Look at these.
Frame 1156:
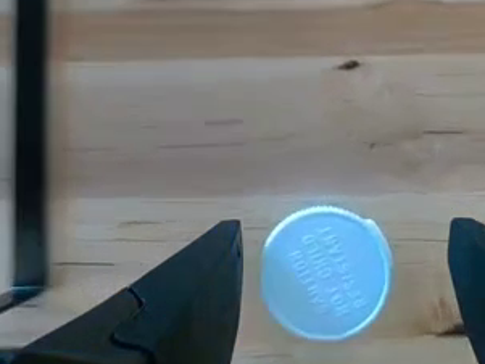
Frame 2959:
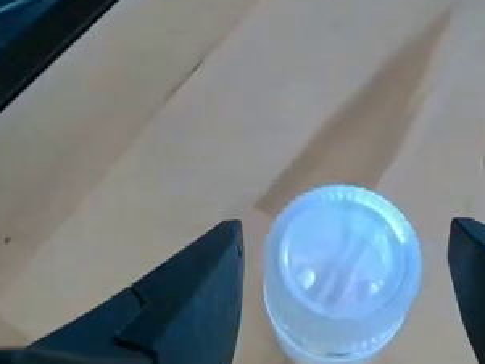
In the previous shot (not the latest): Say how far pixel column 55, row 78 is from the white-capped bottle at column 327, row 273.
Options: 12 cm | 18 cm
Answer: 12 cm
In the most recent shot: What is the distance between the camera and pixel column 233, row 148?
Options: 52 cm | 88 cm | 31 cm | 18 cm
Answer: 18 cm
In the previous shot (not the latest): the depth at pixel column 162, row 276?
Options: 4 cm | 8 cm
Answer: 8 cm
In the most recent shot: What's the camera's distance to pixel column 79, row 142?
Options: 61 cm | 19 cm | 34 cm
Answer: 19 cm
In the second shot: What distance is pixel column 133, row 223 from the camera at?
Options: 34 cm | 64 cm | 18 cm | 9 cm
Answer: 18 cm
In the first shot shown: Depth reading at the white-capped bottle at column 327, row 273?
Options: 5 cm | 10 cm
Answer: 10 cm
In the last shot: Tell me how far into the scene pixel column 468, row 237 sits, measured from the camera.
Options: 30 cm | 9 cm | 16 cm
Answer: 9 cm
